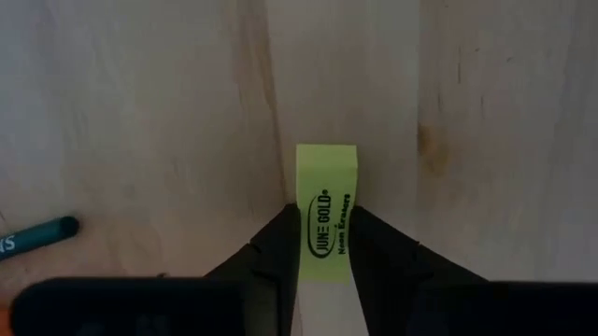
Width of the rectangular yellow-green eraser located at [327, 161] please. 16mm
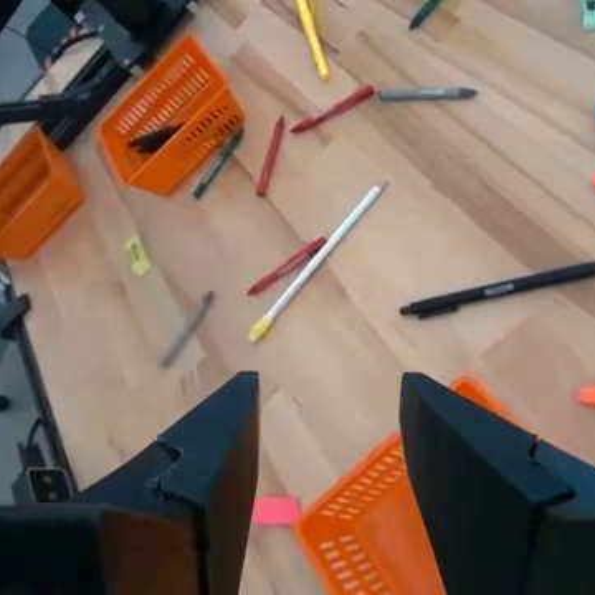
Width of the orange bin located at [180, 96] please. 163mm
